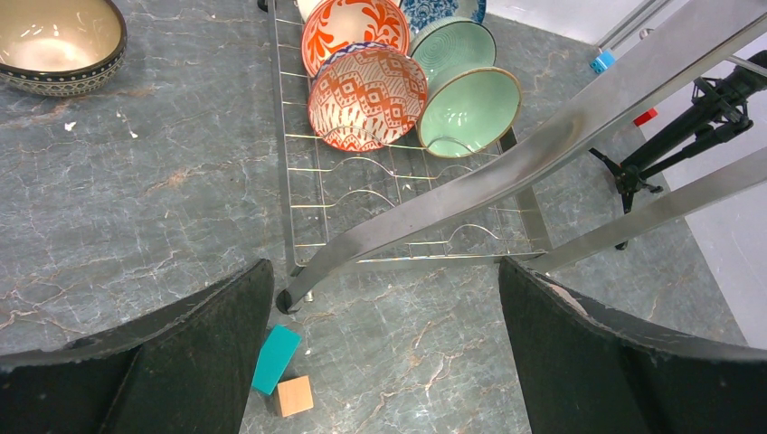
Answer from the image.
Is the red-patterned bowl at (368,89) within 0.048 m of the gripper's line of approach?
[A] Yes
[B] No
B
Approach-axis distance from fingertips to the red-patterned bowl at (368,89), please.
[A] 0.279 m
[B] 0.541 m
A
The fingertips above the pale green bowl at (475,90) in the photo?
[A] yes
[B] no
B
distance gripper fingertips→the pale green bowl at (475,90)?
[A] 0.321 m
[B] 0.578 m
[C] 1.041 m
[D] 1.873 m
A
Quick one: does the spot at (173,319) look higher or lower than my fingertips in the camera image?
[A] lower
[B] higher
A
